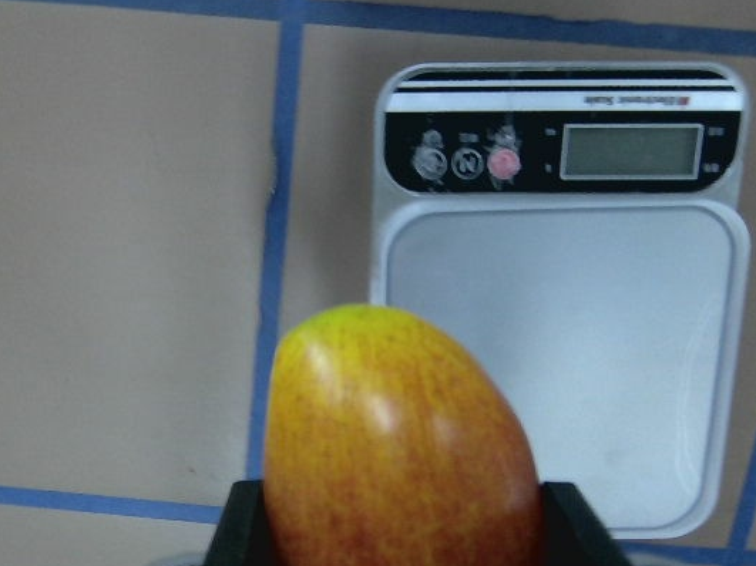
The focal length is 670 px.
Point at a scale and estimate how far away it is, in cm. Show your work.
Position in the image: (558, 223)
Opposite edges: (372, 300), (742, 300)
Apparent size = 742 - 372 = 370 px
Actual size ≈ 15.9 cm
Depth = focal length * actual size / apparent size = 670 * 15.9 / 370 = 28.8 cm
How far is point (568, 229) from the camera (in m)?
0.28
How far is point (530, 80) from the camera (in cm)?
26.7
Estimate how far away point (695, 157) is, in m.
0.27
